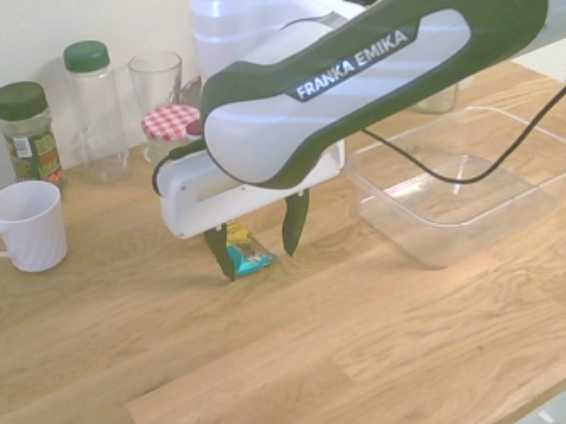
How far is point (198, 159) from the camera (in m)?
0.631
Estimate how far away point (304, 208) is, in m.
0.729
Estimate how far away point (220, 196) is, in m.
0.652
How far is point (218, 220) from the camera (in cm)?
67.0
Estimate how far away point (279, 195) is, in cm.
68.8
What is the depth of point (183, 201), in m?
0.634
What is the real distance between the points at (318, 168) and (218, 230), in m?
0.123
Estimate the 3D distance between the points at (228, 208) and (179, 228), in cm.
5.4
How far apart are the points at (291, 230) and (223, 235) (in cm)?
9.2
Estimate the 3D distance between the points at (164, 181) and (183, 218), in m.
0.043
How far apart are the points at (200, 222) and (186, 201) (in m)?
0.033
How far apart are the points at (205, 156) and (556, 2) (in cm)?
35.4
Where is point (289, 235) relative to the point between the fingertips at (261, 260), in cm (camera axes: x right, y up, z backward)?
3.2, 2.9, 0.5
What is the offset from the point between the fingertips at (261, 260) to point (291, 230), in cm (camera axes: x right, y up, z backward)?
3.3, 3.5, 1.5
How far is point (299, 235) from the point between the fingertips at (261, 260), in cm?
5.3
